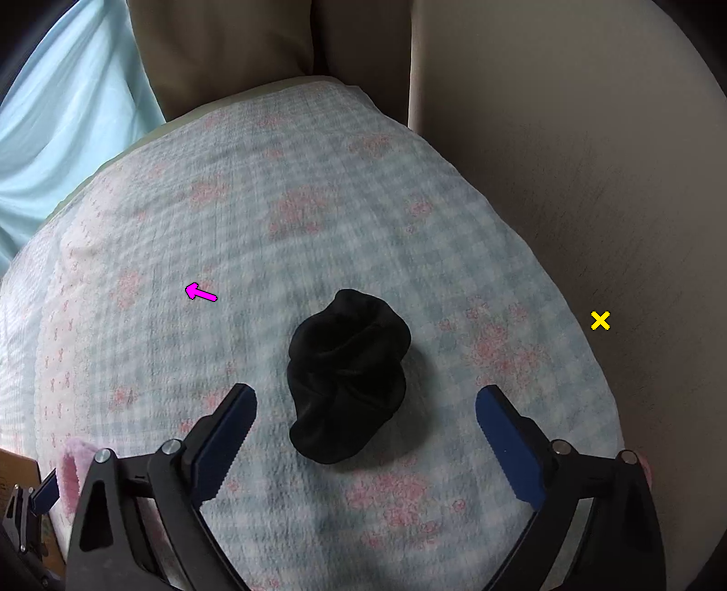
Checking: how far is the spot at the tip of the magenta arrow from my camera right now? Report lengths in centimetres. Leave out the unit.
17.4
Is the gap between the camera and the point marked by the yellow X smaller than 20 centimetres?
No
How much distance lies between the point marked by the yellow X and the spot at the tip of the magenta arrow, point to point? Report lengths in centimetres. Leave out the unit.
42.2
